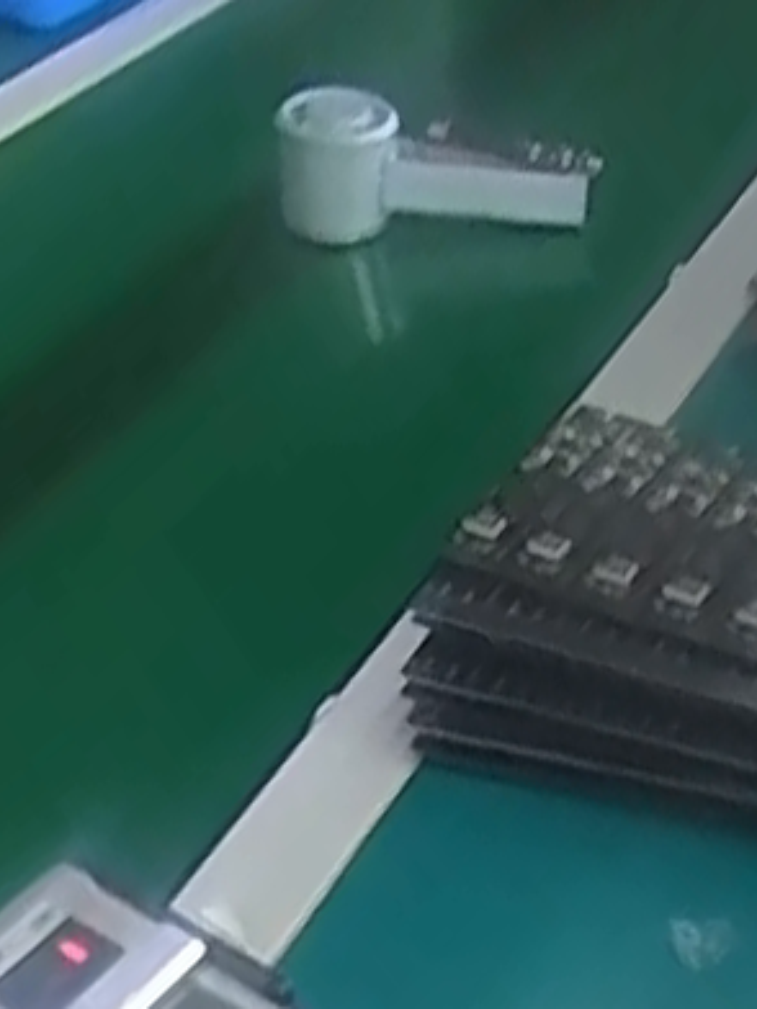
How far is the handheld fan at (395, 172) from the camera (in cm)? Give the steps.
Opposite edges: (277, 164), (601, 164)
True span ~ 15.7 cm
Span in the image = 601 - 277 = 324 px
Focal length ~ 1790 px
Depth = focal length * true span / span in the image = 1790 * 15.7 / 324 = 86.7 cm
